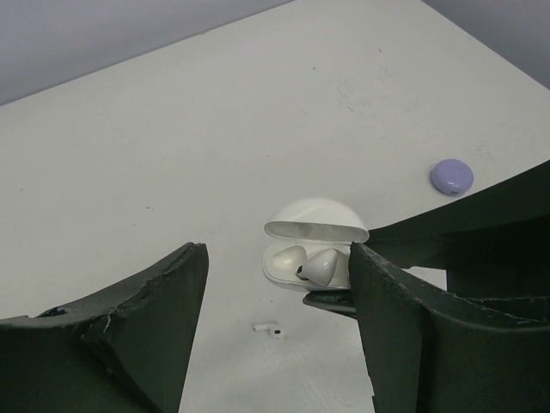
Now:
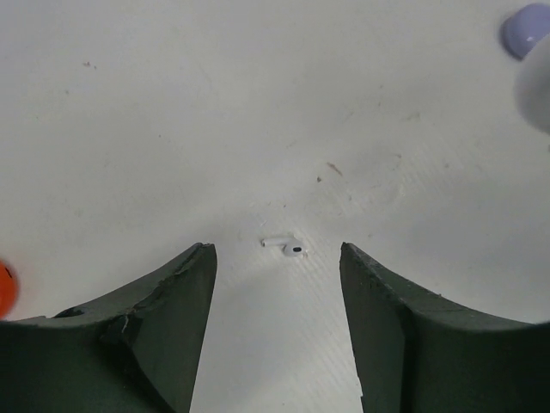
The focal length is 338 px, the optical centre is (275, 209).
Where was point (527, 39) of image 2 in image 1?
[447, 182]
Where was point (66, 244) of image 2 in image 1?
hidden
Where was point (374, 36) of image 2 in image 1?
[337, 183]
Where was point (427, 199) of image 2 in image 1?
hidden
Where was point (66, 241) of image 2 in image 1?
hidden
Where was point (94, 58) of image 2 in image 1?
[152, 203]
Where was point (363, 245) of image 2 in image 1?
[331, 331]
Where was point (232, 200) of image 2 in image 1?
[234, 296]
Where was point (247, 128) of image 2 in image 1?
[247, 246]
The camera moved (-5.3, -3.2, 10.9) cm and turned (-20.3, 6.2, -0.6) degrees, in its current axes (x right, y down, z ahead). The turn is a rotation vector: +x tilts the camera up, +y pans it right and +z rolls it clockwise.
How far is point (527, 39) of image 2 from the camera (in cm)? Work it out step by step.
In image 1: (447, 182)
Lens distortion: small
With the camera's turn undone = (447, 182) rotated by (20.3, -6.2, 0.6) degrees = (417, 59)
Parallax in x = 417 - 527 = -110 px
Pixels from centre = 417 - 275 = 142 px
Depth = (focal length · move right - pixels from centre · move ahead) / parallax = (338 · (-5.3) - 142 · 10.9) / (-110) = (-1791.4 - 1547.8) / (-110) = -3339.2 / (-110) = 30.4 cm
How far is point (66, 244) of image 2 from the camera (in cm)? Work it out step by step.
In image 1: hidden, so can't triangulate
Depth by eye ≈ 24.7 cm
